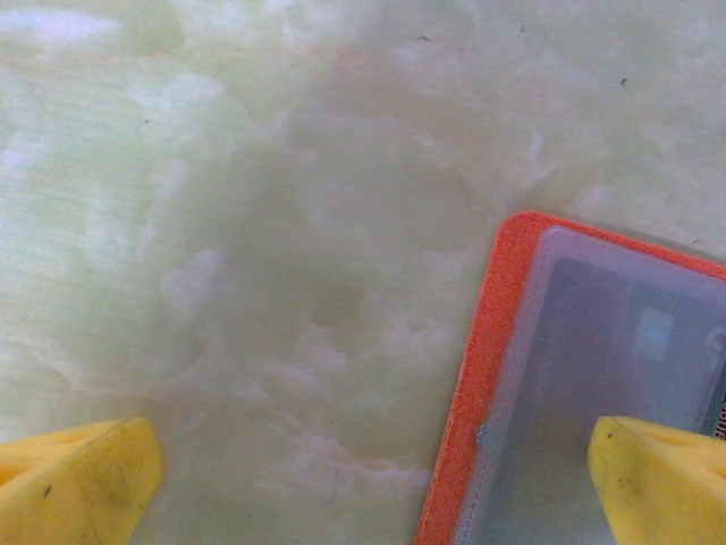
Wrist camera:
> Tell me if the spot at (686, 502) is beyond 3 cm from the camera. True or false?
True.
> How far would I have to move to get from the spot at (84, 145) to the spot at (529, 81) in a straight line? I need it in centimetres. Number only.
10
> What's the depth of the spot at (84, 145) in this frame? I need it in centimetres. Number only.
9
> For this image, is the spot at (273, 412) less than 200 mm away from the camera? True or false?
True.
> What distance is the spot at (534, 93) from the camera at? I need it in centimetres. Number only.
11
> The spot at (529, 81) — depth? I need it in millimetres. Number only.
106
